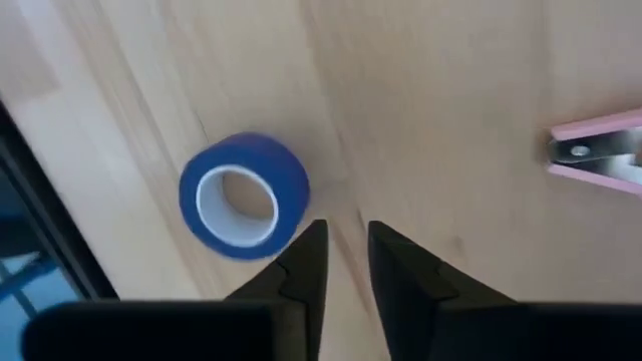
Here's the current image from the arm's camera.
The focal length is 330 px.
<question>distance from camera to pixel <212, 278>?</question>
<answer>209 millimeters</answer>
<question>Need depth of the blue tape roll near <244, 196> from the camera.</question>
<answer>183 millimeters</answer>
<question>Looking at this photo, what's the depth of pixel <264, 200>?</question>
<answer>180 millimeters</answer>
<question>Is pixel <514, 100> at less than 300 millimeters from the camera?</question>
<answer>Yes</answer>
